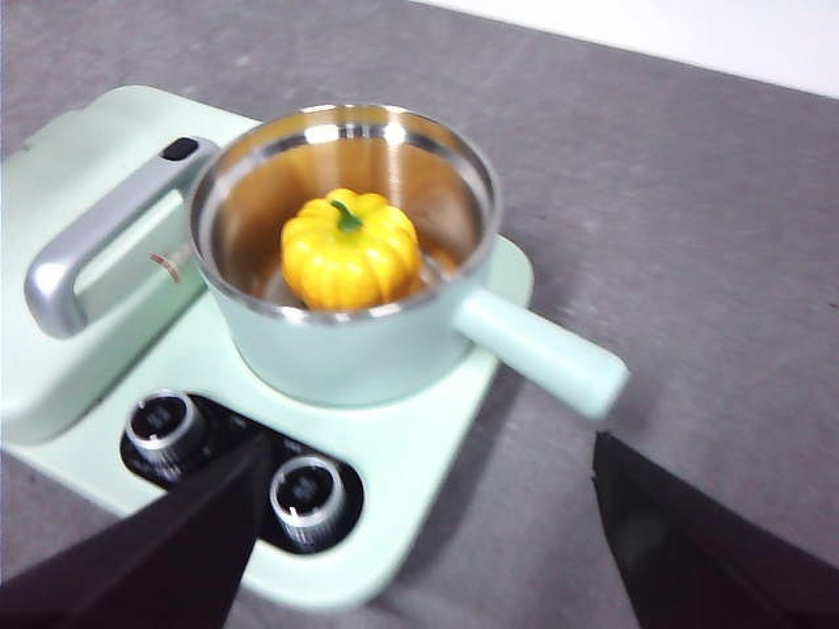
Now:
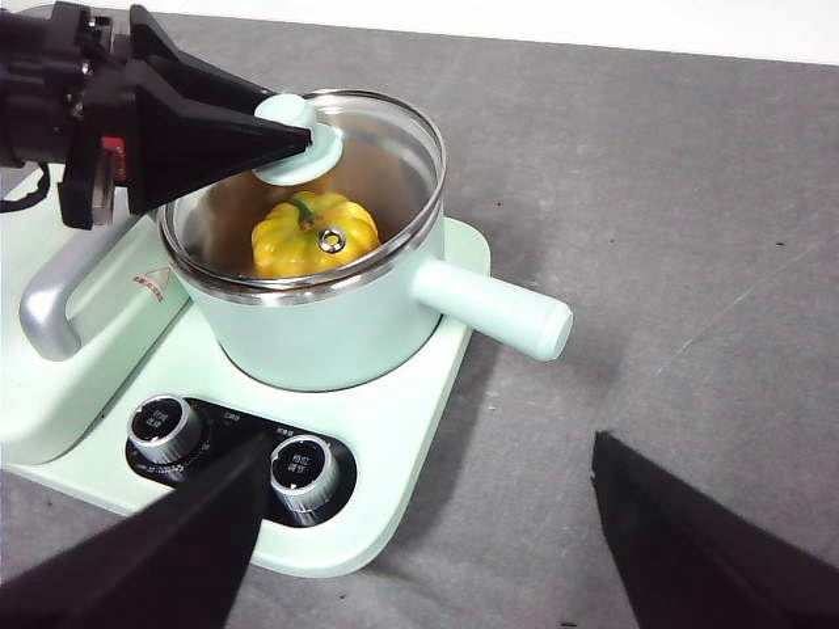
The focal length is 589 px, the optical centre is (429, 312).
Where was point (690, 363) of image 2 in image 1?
[724, 424]
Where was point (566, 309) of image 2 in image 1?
[617, 368]
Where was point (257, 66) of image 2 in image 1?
[306, 27]
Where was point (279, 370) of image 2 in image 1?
[295, 380]
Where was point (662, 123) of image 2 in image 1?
[724, 154]
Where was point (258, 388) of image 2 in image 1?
[269, 394]
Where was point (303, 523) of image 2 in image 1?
[302, 551]
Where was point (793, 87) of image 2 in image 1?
out of view
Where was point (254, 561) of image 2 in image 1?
[250, 586]
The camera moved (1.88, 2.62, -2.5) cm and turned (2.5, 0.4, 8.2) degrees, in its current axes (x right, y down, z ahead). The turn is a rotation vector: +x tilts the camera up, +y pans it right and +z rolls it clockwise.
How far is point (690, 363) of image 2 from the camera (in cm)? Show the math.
Match in image 1: (724, 424)
Lens distortion: small
Corrected for the turn = (724, 424) rotated by (-2.5, -0.4, -8.2) degrees = (736, 407)
Parallax in x = 736 - 690 = 46 px
Pixels from centre = 736 - 429 = 307 px
Depth = (focal length * move right - pixels from centre * move ahead) / parallax = (589 * 1.88 - 307 * (-2.5)) / 46 = (1107.32 - (-767.5)) / 46 = 1874.82 / 46 = 40.8 cm
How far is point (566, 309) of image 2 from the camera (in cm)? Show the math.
Match in image 1: (617, 368)
Lens distortion: small
Corrected for the turn = (617, 368) rotated by (-2.5, -0.4, -8.2) degrees = (621, 367)
Parallax in y = 367 - 309 = 58 px
Pixels from centre = 367 - 312 = 55 px
Depth = (focal length * move down - pixels from centre * move ahead) / parallax = (589 * 2.62 - 55 * (-2.5)) / 58 = (1543.18 - (-137.5)) / 58 = 1680.68 / 58 = 29.0 cm
